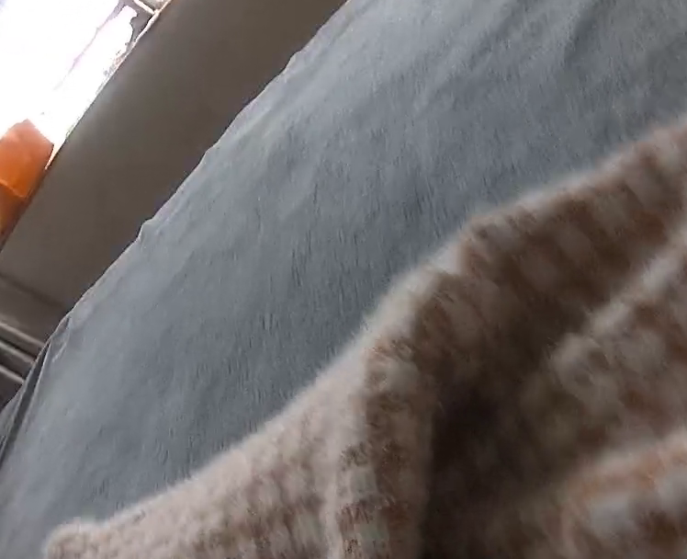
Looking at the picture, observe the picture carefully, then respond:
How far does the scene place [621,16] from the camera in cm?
26.5

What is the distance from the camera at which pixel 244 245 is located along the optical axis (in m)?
0.45

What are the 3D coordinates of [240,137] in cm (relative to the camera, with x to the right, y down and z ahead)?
(-9.8, -13.8, 64.7)

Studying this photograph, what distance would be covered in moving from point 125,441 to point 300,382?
7.89 inches

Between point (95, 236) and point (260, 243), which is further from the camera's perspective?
point (95, 236)

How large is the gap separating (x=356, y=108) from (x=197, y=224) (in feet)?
0.67

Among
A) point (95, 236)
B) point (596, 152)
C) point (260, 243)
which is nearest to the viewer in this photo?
point (596, 152)

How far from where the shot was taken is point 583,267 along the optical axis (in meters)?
0.15

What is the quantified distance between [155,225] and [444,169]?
49.8cm

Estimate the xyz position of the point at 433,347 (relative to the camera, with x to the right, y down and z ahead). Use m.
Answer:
(0.019, 0.014, 0.141)

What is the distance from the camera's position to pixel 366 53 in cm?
49.1

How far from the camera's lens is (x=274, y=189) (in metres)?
0.47

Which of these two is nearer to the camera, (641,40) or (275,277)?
(641,40)

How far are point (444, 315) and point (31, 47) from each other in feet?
7.40

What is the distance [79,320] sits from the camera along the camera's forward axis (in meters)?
0.81

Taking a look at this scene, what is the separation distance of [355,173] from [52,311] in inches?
59.54

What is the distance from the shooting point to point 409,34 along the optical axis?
1.462ft

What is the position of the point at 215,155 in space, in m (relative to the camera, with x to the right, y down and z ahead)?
(-0.130, -0.129, 0.689)

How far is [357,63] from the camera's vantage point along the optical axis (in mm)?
495

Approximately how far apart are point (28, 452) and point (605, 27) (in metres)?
0.67

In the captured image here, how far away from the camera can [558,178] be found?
0.24m

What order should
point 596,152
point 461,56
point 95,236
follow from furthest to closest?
point 95,236
point 461,56
point 596,152

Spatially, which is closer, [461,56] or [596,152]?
[596,152]
